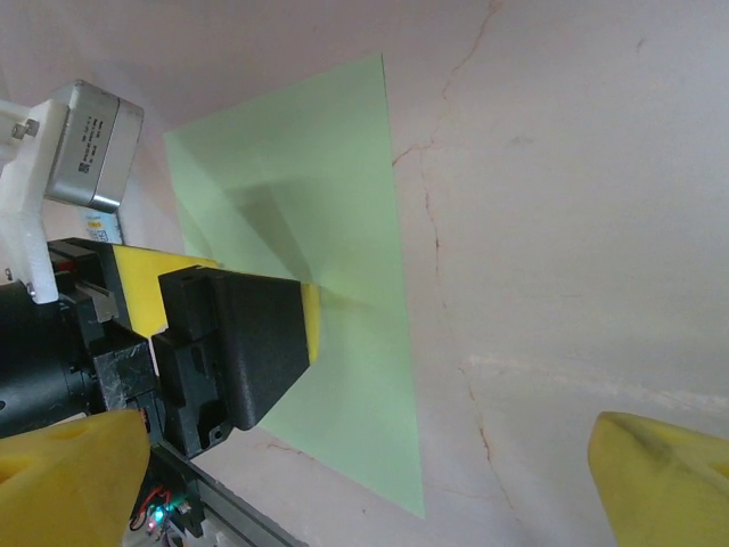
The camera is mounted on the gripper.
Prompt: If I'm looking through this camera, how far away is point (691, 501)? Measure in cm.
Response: 6.7

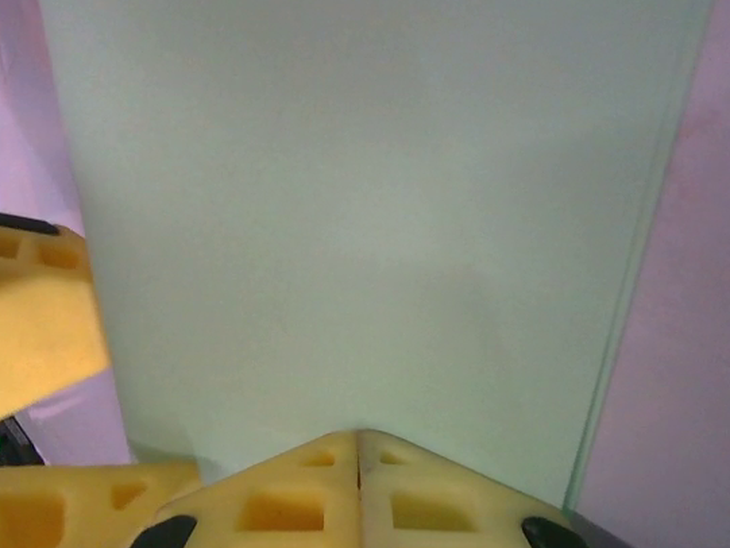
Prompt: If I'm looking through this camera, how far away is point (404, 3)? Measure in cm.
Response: 6.5

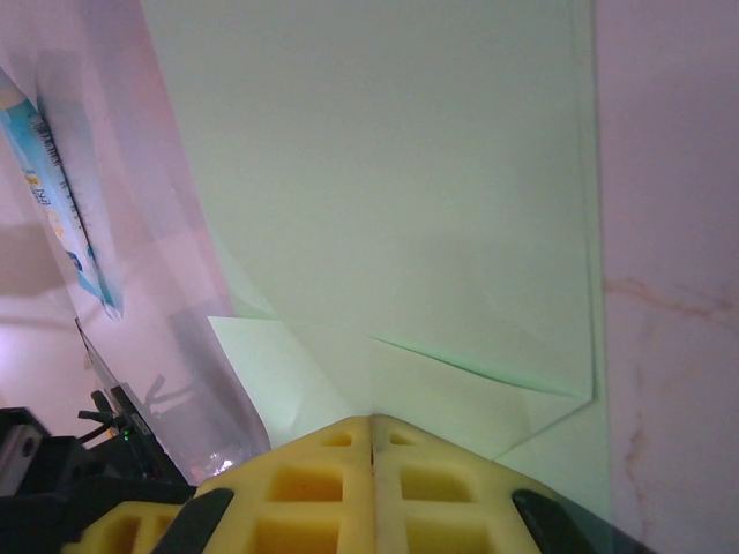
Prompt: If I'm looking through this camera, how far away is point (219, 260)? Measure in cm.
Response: 13.4

